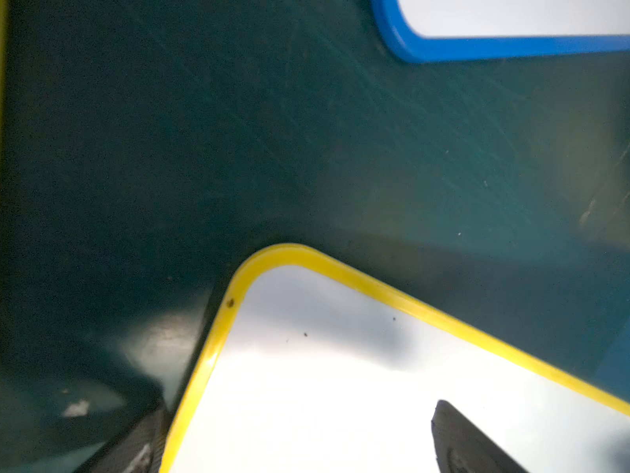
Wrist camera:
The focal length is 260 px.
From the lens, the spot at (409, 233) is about 0.114 m away.
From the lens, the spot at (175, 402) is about 0.087 m away.
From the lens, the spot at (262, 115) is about 0.072 m away.
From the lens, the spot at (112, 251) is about 0.065 m away.
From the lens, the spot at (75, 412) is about 0.072 m away.
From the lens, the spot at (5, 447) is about 0.066 m away.
